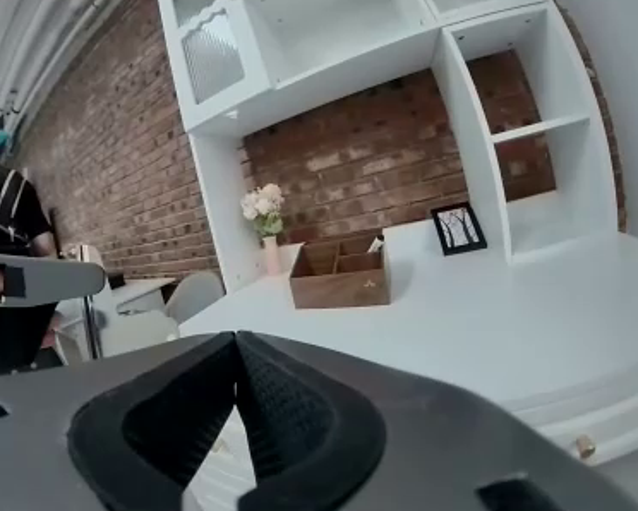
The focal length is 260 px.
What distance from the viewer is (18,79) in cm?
91.2

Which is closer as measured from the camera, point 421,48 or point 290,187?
point 421,48

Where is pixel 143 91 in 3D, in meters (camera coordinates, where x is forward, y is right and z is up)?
(0.973, -0.894, 0.866)

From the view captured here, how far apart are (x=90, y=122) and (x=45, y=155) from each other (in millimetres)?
1050

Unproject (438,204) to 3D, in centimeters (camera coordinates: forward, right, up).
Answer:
(83.6, 38.6, 14.9)

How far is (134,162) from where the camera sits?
1.11 meters

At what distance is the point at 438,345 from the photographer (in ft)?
1.26

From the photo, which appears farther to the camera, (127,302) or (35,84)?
(35,84)

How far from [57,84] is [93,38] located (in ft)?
2.39

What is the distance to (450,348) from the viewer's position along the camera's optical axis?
1.212 ft

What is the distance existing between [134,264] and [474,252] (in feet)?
5.35

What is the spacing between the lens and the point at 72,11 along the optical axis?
2.294ft

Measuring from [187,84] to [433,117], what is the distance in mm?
770

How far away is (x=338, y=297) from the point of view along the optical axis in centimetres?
54.1

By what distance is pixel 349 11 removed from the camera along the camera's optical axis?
0.65 m

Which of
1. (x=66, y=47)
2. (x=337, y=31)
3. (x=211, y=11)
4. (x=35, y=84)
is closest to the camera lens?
(x=211, y=11)

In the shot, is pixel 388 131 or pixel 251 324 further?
pixel 388 131

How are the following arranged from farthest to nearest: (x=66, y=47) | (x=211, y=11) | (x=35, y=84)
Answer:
(x=35, y=84)
(x=66, y=47)
(x=211, y=11)

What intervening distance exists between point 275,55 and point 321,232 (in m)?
0.61

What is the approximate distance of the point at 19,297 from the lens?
0.09 meters

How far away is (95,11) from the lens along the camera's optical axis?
79.7cm

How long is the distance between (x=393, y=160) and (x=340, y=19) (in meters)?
0.50

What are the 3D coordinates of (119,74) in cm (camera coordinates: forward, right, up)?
(98.1, -113.4, 107.0)
